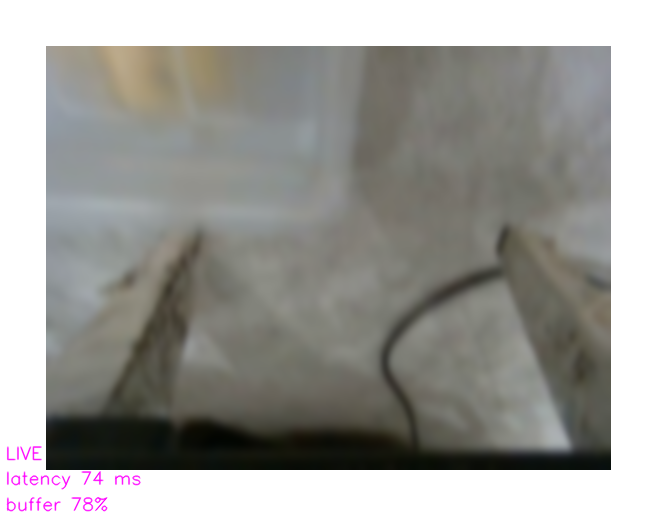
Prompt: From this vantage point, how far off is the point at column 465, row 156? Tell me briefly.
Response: Maybe 18.7cm.

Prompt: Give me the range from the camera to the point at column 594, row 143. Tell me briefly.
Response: Roughly 18.2cm.

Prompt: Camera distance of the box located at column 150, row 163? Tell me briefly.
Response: The box located at column 150, row 163 sits about 19.3cm away.

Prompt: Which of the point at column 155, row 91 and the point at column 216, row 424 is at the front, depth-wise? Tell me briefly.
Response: The nearer one is the point at column 155, row 91.

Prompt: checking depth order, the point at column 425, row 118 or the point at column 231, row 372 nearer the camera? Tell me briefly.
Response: The point at column 425, row 118 sits closer.

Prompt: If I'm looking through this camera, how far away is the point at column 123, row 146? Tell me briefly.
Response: Looks like 18.5cm.

